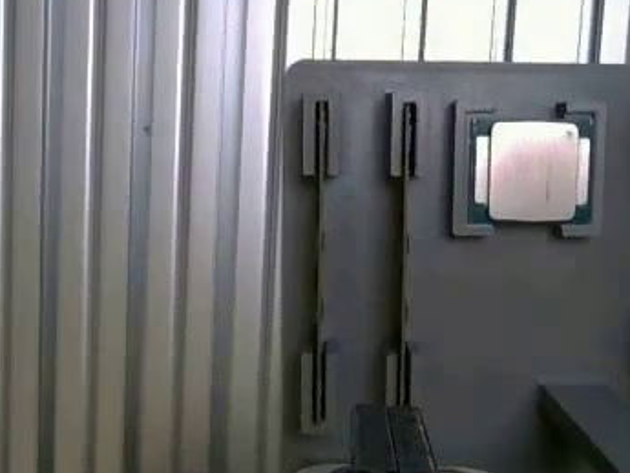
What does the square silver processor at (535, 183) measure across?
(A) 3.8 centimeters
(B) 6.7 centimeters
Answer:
(A) 3.8 centimeters
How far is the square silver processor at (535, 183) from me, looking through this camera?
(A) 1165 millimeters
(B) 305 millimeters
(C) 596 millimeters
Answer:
(B) 305 millimeters
